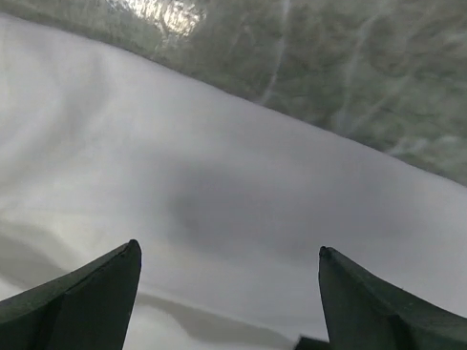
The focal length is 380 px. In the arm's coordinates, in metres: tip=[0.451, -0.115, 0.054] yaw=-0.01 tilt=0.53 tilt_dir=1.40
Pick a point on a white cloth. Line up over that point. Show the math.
White cloth: pixel (79, 149)
Spot straight below the gripper: (224, 219)
Error right in the picture ≈ -0.064 m
Error up in the picture ≈ 0.034 m
Picture right, in the arm's axes = (cos(yaw), sin(yaw)) = (cos(-0.01), sin(-0.01)) = (1.000, -0.010)
Picture up, in the arm's axes = (-sin(yaw), cos(yaw)) = (0.010, 1.000)
Move = error right × picture right + error up × picture up = -0.064 × (1.000, -0.010) + 0.034 × (0.010, 1.000) = (-0.064, 0.035) m
Goal = tip + move = (0.451, -0.115) + (-0.064, 0.035) = (0.387, -0.080) m
Length of the move = √((-0.064)² + 0.035²) = 0.073 m
Lined up before moving (within 0.02 m)? 0.073 ≥ 0.02, so no
